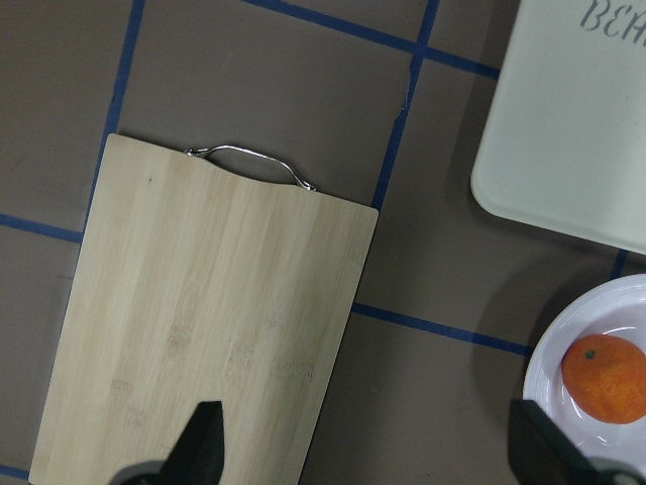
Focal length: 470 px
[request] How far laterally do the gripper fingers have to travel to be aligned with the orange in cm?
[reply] Right 22.7 centimeters
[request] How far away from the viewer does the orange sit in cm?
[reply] 40.4 centimeters
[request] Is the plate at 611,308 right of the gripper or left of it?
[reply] Right
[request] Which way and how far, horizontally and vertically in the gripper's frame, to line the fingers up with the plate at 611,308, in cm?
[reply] Right 25.0 centimeters, then down 3.0 centimeters
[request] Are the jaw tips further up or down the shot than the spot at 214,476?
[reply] Up
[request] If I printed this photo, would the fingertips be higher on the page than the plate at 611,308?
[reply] No
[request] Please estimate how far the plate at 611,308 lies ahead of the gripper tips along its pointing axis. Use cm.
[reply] 26.5 centimeters
